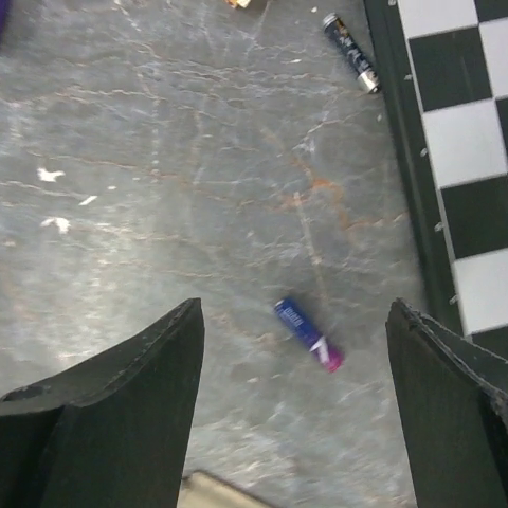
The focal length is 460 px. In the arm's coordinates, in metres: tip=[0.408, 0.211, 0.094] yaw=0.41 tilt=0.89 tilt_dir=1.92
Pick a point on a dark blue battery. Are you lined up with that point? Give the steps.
Dark blue battery: at (307, 333)
Going straight down, the gripper lands at: (286, 289)
Offset right in the image: about 0.010 m
Offset up in the image: about -0.022 m
Image right, in the arm's axes = (cos(yaw), sin(yaw)) = (cos(0.41), sin(0.41)) = (0.917, 0.399)
Image up, in the arm's axes = (-sin(yaw), cos(yaw)) = (-0.399, 0.917)
Move = offset right * image right + offset up * image up = 0.010 * (0.917, 0.399) + (-0.022) * (-0.399, 0.917) = (0.018, -0.016) m
Goal = tip + move = (0.408, 0.211) + (0.018, -0.016) = (0.426, 0.195) m
Distance to move = sqrt(0.018^2 + (-0.016)^2) = 0.024 m
Lined up (within 0.02 m)? 0.024 >= 0.02, so no
